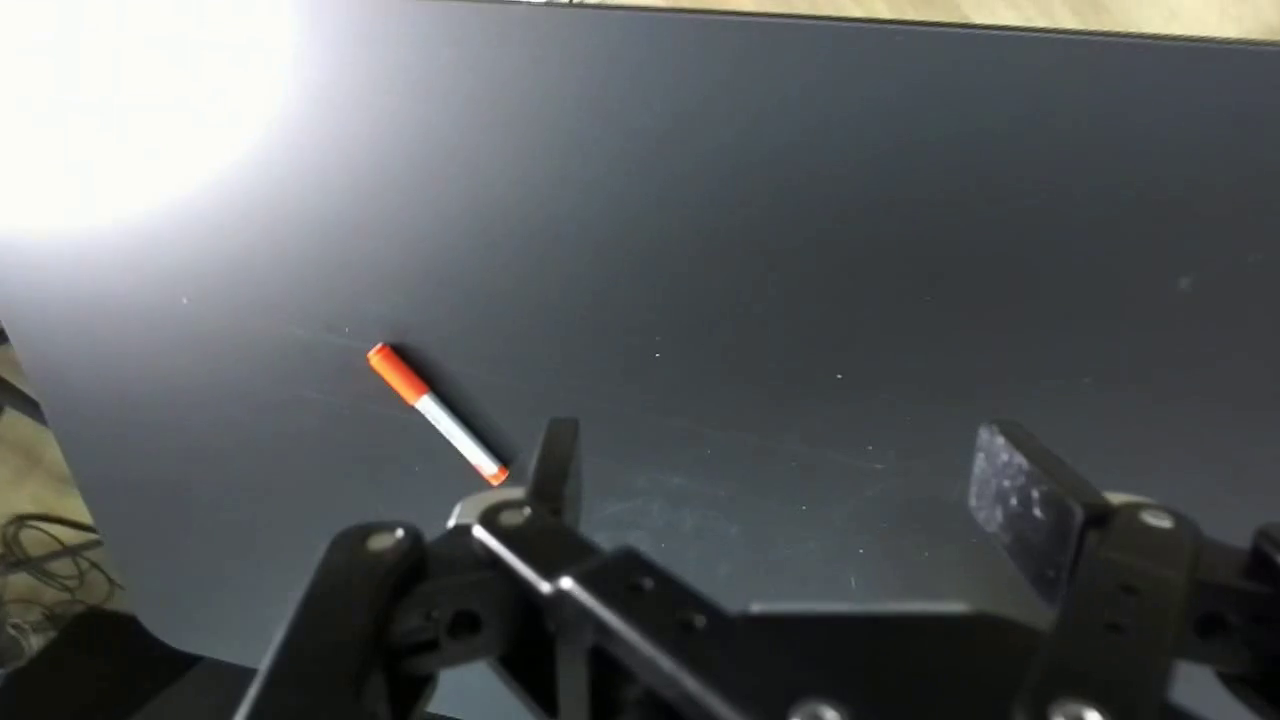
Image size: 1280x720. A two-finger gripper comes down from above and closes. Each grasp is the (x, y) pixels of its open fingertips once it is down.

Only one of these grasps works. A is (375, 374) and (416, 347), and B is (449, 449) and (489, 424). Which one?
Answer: B

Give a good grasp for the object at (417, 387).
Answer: [[429, 429], [470, 401]]

